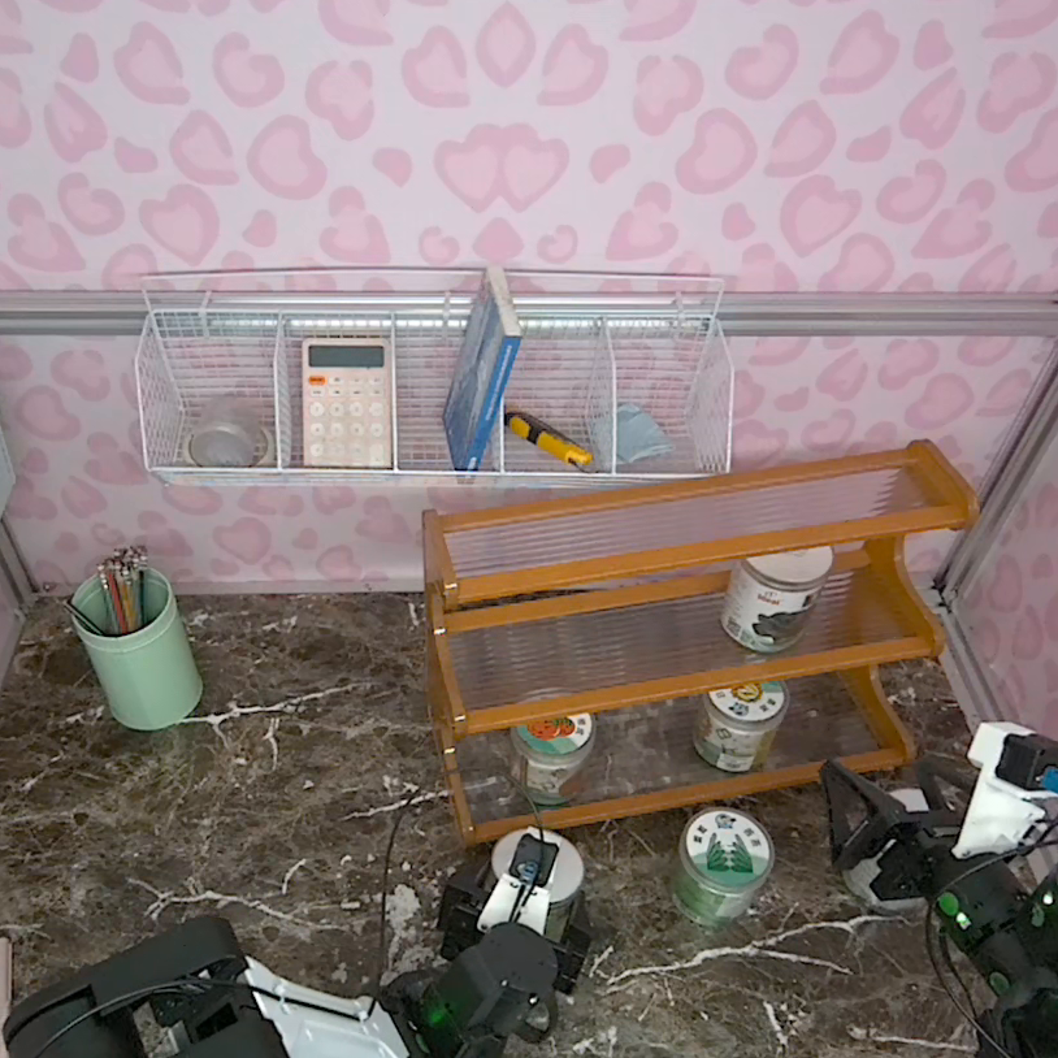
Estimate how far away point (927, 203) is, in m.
0.92
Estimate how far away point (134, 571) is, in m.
1.01
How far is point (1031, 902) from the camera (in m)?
0.59
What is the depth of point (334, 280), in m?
0.97
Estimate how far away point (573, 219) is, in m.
0.93
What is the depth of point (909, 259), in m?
0.95
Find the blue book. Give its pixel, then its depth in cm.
(481, 376), 89.7 cm
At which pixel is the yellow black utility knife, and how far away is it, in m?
(541, 437), 0.970 m
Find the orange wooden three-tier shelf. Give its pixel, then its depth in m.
(677, 641), 1.124 m
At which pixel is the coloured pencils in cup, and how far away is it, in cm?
(122, 575), 100.2 cm
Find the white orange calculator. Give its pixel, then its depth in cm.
(347, 378), 95.9 cm
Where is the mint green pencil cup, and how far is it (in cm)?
(147, 677), 103.5 cm
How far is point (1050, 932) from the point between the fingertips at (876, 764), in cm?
19.9
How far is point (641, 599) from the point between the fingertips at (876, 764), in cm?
30.0
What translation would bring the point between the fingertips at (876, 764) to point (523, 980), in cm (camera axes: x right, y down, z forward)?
-28.1, 13.8, -8.9
